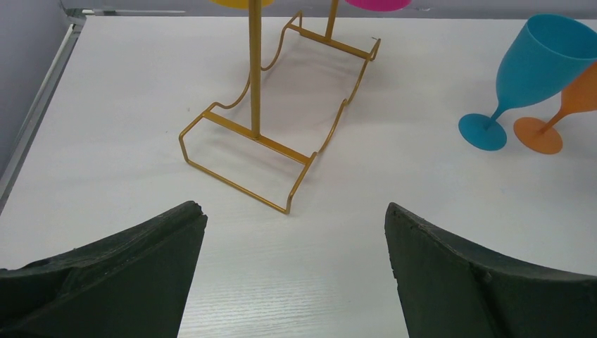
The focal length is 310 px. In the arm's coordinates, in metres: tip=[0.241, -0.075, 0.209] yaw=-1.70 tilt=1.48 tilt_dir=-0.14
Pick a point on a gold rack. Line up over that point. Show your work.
Gold rack: at (251, 133)
Going straight down, the gripper lands at: (283, 297)
Error right in the picture ≈ -0.047 m
Error up in the picture ≈ 0.172 m
Picture right, in the arm's axes = (cos(yaw), sin(yaw)) = (cos(-1.70), sin(-1.70)) = (-0.129, -0.992)
Picture up, in the arm's axes = (-sin(yaw), cos(yaw)) = (0.992, -0.129)
Move = error right × picture right + error up × picture up = -0.047 × (-0.129, -0.992) + 0.172 × (0.992, -0.129) = (0.177, 0.024) m
Target = tip + move = (0.241, -0.075) + (0.177, 0.024) = (0.418, -0.051) m
Length of the move = √(0.177² + 0.024²) = 0.179 m
Lined up already (within 0.02 m)? 0.179 ≥ 0.02, so no
